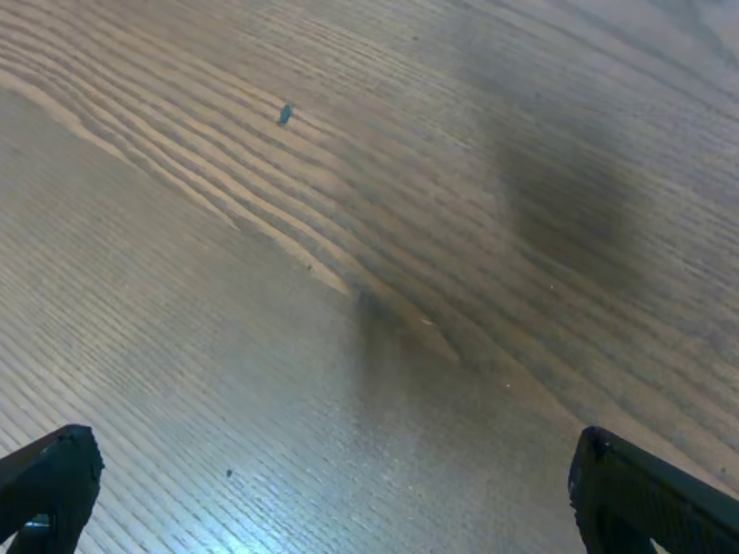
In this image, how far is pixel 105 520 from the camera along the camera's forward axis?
0.226 meters

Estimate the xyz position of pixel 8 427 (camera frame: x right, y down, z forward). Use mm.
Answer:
(-185, 77, 239)

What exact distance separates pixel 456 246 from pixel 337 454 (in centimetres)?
12.0

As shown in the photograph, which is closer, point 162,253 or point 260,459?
point 260,459

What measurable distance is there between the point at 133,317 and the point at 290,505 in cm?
12.5

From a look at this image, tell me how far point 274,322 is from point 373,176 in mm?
96

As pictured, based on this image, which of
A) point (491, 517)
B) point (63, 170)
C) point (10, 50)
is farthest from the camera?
point (10, 50)

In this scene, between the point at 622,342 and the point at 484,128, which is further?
the point at 484,128

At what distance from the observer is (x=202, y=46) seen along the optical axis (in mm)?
305

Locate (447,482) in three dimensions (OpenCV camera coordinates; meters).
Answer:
(0.035, 0.094, 0.231)

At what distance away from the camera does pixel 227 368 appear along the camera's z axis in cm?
24.7

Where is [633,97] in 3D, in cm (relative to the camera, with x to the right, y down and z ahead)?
(14.5, -9.9, 28.9)

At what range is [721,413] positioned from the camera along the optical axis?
24.0cm

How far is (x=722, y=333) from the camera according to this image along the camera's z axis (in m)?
0.250

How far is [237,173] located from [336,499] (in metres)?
0.179

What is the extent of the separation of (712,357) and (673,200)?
81 millimetres

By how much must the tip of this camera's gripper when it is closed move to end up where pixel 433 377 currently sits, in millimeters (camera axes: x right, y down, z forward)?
(39, 15, 150)

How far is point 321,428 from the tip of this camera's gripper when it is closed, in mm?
149

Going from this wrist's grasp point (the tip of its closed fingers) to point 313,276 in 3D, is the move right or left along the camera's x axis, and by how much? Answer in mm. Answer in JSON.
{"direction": "left", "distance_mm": 21}

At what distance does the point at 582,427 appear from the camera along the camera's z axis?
238mm

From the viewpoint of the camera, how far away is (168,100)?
29.4cm

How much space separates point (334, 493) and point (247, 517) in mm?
42

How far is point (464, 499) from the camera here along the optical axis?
0.229 m

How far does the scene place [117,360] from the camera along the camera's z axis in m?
0.248

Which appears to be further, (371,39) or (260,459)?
(371,39)

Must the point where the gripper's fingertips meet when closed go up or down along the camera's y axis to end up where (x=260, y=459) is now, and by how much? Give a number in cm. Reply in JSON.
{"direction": "down", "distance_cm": 5.3}

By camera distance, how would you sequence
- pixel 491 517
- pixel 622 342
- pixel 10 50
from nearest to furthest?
pixel 491 517
pixel 622 342
pixel 10 50
